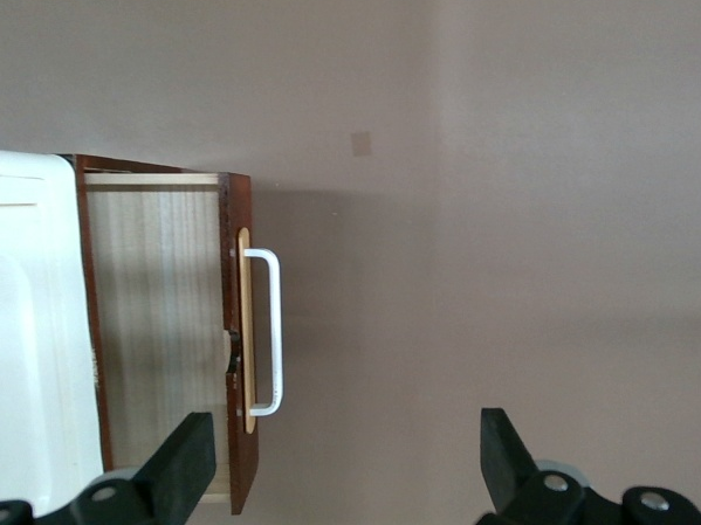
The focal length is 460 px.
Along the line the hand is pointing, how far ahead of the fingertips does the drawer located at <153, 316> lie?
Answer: 0.286m forward.
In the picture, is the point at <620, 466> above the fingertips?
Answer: No.
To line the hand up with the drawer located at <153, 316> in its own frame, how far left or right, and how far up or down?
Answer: Move the gripper 0.212m left and 0.061m down.
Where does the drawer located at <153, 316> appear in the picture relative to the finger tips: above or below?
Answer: The drawer located at <153, 316> appears above the finger tips in the picture.
